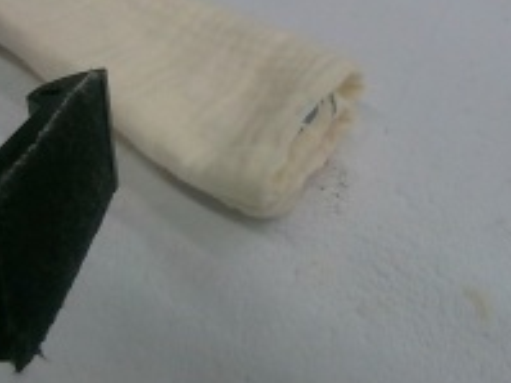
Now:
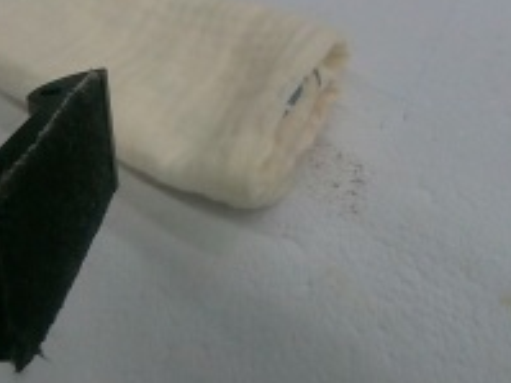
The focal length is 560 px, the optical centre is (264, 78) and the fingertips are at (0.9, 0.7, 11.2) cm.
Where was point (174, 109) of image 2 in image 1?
[199, 115]
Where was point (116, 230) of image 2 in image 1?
[134, 227]
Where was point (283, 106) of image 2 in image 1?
[299, 124]
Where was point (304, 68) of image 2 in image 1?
[321, 92]
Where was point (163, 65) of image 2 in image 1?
[193, 76]
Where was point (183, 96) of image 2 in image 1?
[208, 105]
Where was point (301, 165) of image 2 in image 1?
[310, 184]
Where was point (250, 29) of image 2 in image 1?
[275, 53]
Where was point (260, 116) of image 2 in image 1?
[278, 131]
